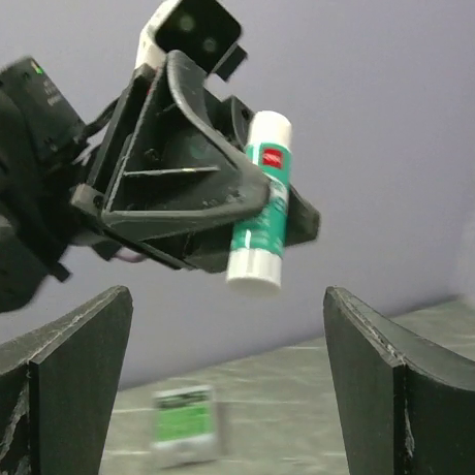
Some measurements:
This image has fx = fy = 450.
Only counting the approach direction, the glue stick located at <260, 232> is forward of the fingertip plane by 3 cm.
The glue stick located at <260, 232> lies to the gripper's right.
